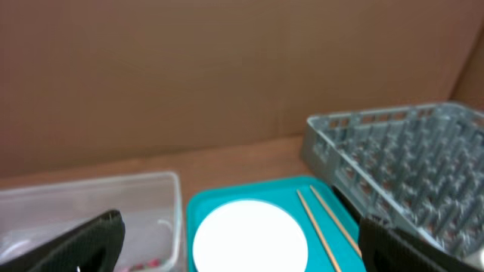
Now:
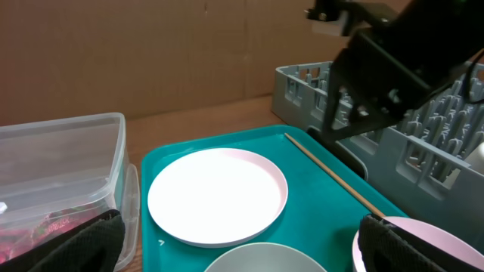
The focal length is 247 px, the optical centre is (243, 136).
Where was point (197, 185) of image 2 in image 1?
[231, 235]
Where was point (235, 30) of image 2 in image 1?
[273, 81]
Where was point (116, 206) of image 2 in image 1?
[176, 267]
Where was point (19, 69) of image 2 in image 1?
[93, 113]
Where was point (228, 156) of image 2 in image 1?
[259, 208]
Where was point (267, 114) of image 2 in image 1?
[295, 159]
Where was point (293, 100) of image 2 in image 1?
[320, 155]
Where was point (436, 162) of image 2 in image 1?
hidden
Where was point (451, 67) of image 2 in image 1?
moved
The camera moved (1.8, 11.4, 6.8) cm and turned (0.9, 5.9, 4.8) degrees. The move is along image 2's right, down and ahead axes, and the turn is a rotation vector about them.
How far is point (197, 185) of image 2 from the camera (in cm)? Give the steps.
In image 1: (231, 235)
Lens distortion: small
Corrected for the turn = (231, 235) rotated by (-0.9, -5.9, -4.8) degrees = (214, 242)
Disparity in y = 242 − 185 = 57 px
Pixels from centre = 242 − 136 = 106 px
Depth = (focal length × move down − pixels from centre × move ahead) ÷ disparity = (247 × 11.4 − 106 × 6.8) ÷ 57 = (2815.8 − 720.8) ÷ 57 = 2095 ÷ 57 = 36.8 cm
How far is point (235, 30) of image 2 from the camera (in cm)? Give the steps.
In image 1: (273, 81)
Lens distortion: small
Corrected for the turn = (273, 81) rotated by (-0.9, -5.9, -4.8) degrees = (243, 84)
Disparity in y = 84 − 30 = 54 px
Pixels from centre = 84 − 136 = -52 px
Depth = (focal length × move down − pixels from centre × move ahead) ÷ disparity = (247 × 11.4 − (-52) × 6.8) ÷ 54 = (2815.8 − (-353.6)) ÷ 54 = 3169.4 ÷ 54 = 58.7 cm
